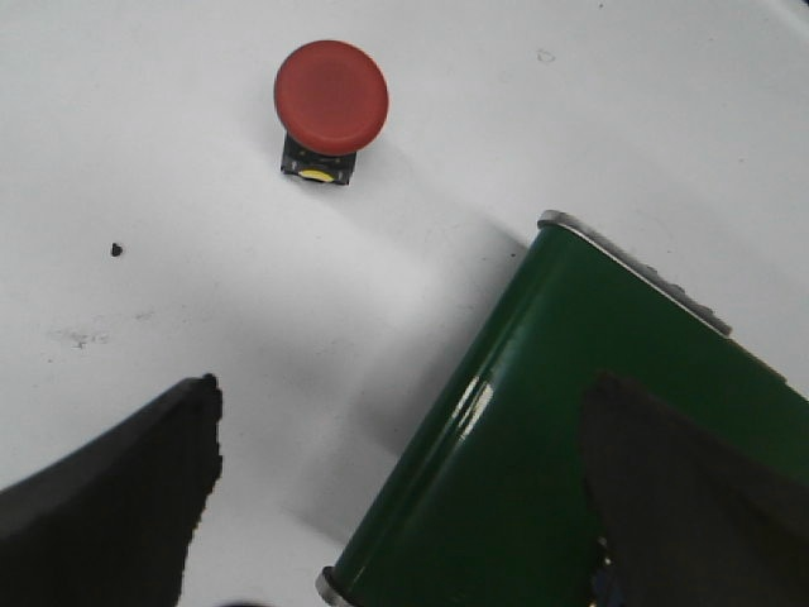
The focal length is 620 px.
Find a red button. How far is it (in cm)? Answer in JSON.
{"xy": [330, 85], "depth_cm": 20.9}
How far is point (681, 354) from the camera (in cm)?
23.6
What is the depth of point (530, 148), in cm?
30.3
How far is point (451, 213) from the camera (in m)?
0.294
